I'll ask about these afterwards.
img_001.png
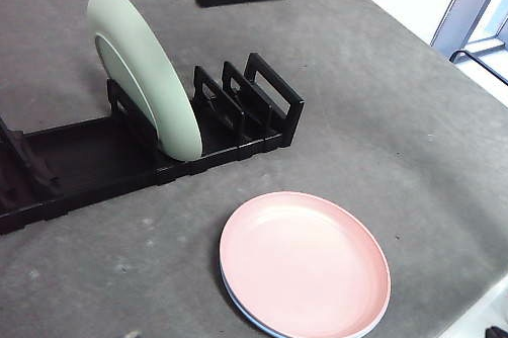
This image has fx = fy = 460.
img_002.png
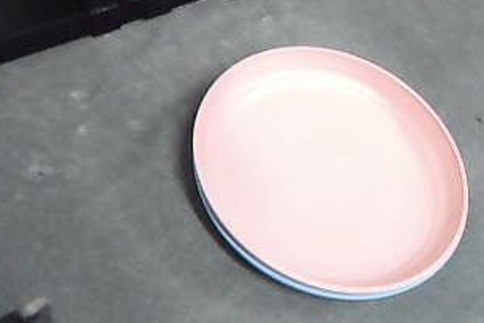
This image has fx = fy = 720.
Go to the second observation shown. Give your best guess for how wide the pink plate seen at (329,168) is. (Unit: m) The width of the pink plate seen at (329,168) is 0.201 meters.
